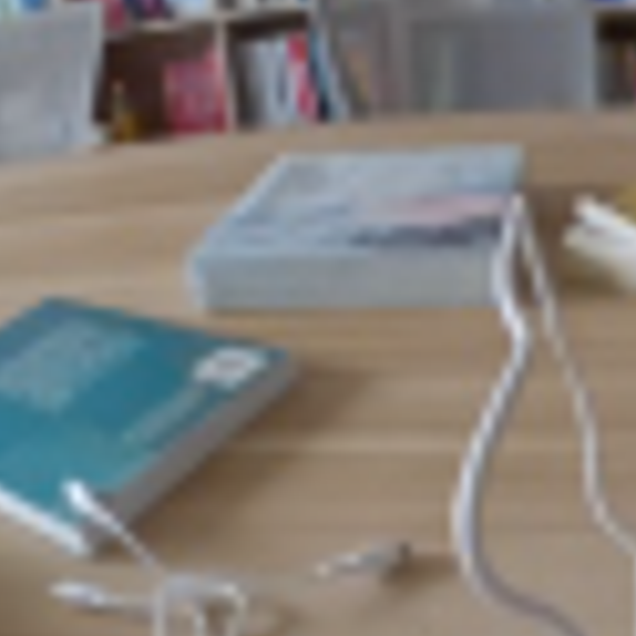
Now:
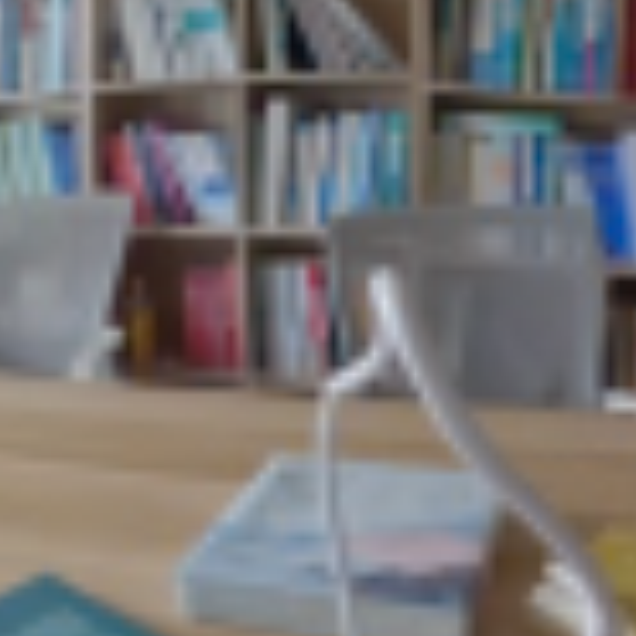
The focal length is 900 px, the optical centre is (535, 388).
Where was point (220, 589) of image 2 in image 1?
[236, 269]
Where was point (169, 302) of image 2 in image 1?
[150, 98]
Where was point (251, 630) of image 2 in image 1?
[270, 313]
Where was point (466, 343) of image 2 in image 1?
[460, 85]
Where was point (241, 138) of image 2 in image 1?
out of view
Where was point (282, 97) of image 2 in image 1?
out of view
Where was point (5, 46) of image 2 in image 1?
out of view
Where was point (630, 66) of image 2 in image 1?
out of view
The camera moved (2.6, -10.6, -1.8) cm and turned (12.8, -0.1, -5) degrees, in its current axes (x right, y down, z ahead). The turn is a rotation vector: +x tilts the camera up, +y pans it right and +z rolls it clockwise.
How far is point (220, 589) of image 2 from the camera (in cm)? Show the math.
In image 1: (236, 269)
Lens distortion: too large to triangulate
Depth ≈ 58.3 cm
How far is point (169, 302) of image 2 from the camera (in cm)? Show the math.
In image 1: (150, 98)
Lens distortion: too large to triangulate
Depth ≈ 200.2 cm
